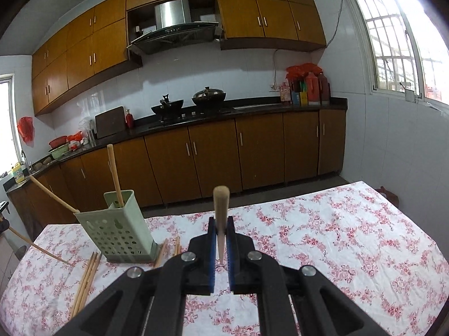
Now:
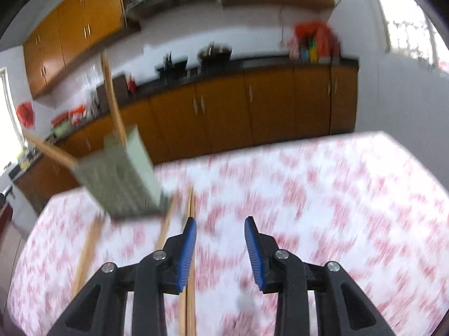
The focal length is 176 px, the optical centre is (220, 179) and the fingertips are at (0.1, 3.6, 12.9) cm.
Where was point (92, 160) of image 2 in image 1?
[93, 212]
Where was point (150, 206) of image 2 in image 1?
[142, 253]
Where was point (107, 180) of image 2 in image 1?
[106, 230]
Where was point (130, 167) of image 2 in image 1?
[126, 223]
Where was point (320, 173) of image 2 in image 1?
[292, 229]
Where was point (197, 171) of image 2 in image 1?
[184, 223]
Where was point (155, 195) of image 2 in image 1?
[147, 245]
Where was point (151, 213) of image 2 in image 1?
[143, 259]
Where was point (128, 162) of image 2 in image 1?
[124, 218]
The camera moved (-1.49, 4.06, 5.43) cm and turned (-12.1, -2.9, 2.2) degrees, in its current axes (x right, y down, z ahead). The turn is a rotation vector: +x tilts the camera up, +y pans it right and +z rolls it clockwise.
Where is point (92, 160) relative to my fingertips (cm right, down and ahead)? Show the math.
In image 1: (93, 212)
Lens distortion: too large to triangulate
Depth ≈ 20.6 cm
Right of the camera ≈ -18.7 cm
Down from the camera ≈ -2.8 cm
Offset = (right, down, depth) - fingertips = (-18.7, -2.8, 20.6) - (0.1, 3.6, 12.9) = (-18.8, -6.4, 7.7) cm
Between the fingers? no
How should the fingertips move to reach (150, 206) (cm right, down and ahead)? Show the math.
In image 1: (142, 253)
Lens distortion: too large to triangulate
Depth ≈ 27.7 cm
Right of the camera ≈ -11.9 cm
Down from the camera ≈ 4.4 cm
Offset = (right, down, depth) - fingertips = (-11.9, 4.4, 27.7) - (0.1, 3.6, 12.9) = (-12.0, 0.8, 14.8) cm
Between the fingers? no
